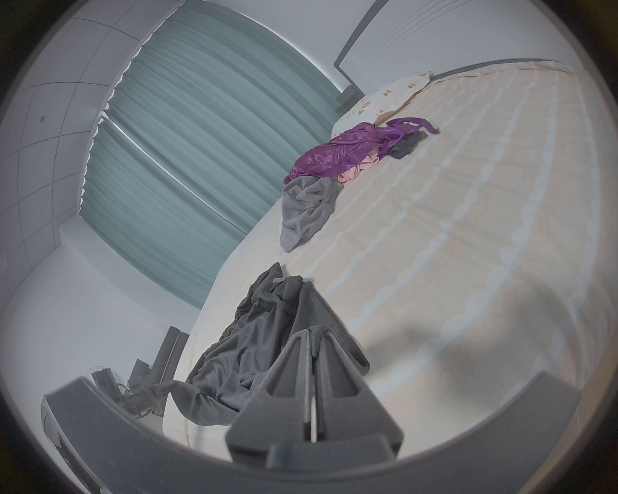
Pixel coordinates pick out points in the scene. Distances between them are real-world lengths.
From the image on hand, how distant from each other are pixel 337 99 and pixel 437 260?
1.795 m

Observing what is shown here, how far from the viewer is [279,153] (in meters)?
1.413

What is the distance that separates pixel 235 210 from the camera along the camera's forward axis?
5.299 ft

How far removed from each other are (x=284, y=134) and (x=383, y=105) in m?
1.044

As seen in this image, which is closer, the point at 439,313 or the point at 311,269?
the point at 439,313

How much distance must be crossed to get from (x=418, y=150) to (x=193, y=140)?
1799 millimetres

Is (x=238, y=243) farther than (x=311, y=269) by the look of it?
Yes

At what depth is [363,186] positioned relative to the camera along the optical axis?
0.371 m

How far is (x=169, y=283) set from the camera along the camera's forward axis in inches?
78.60

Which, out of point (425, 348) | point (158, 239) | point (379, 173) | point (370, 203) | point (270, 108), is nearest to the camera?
point (425, 348)

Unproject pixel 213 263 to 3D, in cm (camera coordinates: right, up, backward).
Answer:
(-118.3, -20.3, -190.4)

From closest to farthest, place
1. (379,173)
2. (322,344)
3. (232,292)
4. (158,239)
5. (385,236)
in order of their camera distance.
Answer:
(322,344)
(385,236)
(379,173)
(232,292)
(158,239)

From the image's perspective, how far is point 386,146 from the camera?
36.1 centimetres

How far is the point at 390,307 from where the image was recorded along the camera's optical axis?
0.161 meters

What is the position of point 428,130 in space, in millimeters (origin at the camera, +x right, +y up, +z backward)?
(280, 272, -284)

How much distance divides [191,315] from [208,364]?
246.0 centimetres

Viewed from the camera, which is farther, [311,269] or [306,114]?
[306,114]

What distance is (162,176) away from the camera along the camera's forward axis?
1.302m

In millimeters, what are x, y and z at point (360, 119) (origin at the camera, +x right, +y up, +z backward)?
(229, 566, -608)

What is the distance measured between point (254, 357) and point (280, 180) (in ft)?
5.014

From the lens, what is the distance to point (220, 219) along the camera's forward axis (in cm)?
163.9

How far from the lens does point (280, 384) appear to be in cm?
5.4

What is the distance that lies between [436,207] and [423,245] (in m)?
0.062
